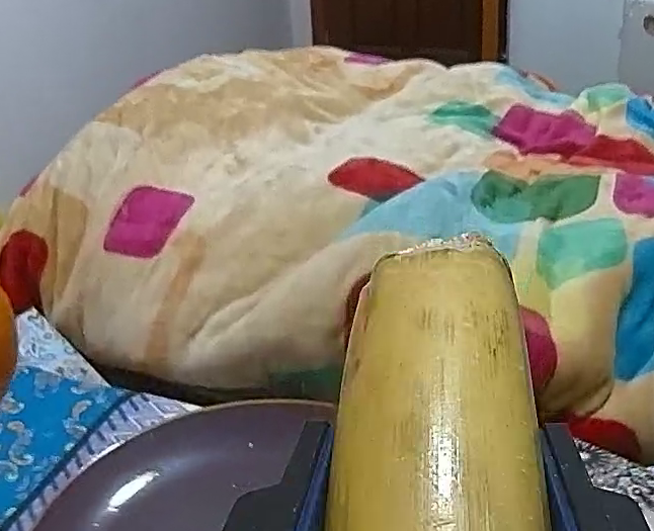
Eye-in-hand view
Question: Need the farther of point (x=409, y=107) and the yellow-green cut stalk @ (x=437, y=530) from the camera.
Answer: Comparing how far point (x=409, y=107) and the yellow-green cut stalk @ (x=437, y=530) are from the camera, the farther is point (x=409, y=107).

Question: Is the camera more than 0.4 m away from point (x=404, y=74)?
Answer: Yes

Question: What's the as-the-crow-flies distance from the yellow-green cut stalk @ (x=437, y=530) to point (x=236, y=28) (m)? Roughly is fine.
Answer: The actual distance between the yellow-green cut stalk @ (x=437, y=530) and point (x=236, y=28) is close to 2.51 m.

